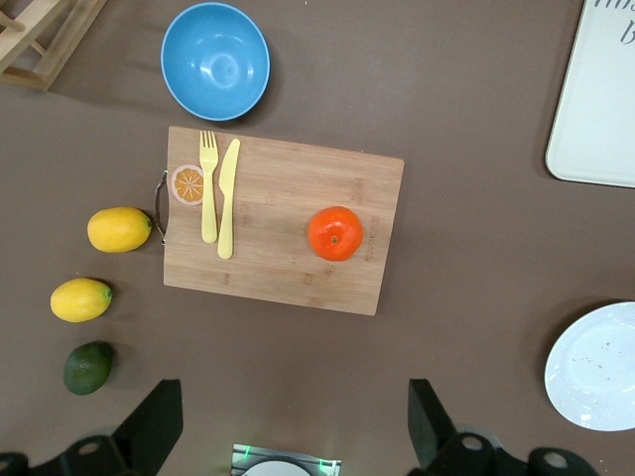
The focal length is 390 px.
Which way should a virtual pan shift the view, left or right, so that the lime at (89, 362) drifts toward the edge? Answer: right
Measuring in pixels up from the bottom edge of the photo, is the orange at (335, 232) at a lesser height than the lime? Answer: no
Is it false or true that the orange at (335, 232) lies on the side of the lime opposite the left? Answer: true
